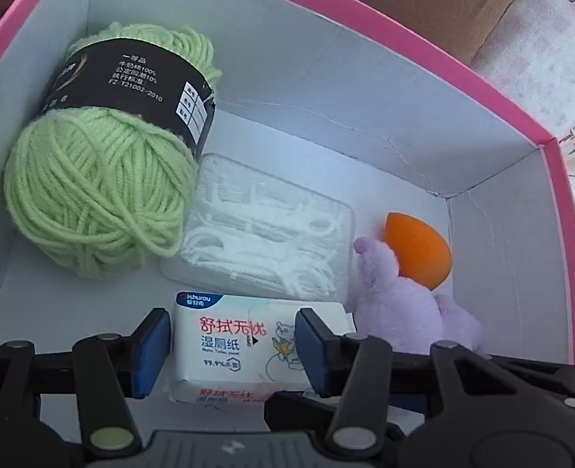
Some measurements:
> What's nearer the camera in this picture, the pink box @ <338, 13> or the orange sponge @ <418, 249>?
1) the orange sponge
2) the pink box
2)
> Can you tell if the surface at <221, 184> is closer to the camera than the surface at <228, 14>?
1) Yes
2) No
2)
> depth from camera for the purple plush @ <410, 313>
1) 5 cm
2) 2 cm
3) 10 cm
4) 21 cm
4)
